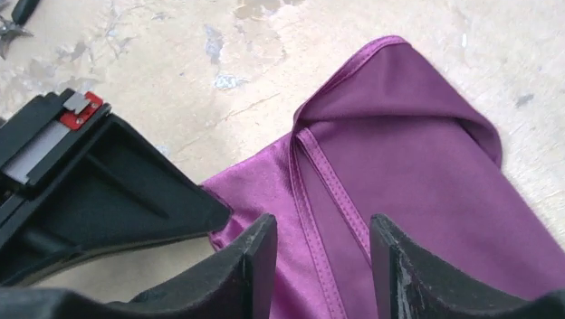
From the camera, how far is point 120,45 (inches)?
13.7 inches
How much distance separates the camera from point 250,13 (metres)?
0.306 metres
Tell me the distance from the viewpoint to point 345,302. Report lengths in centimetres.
18.9 centimetres
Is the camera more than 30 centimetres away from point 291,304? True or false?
false
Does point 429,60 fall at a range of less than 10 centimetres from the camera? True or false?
false
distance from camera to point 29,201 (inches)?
6.5 inches
